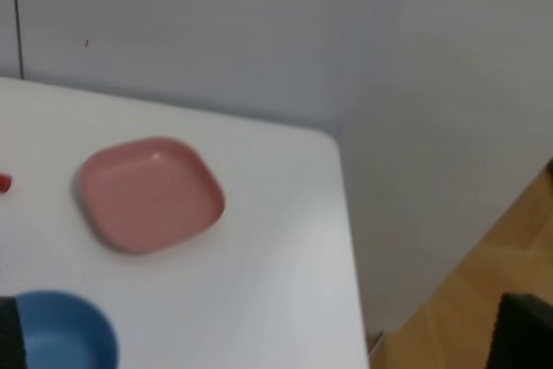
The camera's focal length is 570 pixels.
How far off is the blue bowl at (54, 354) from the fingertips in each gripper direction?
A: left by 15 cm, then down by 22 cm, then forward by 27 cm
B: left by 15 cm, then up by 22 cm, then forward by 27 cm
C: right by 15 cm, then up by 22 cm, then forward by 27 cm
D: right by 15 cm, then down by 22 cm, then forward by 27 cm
A
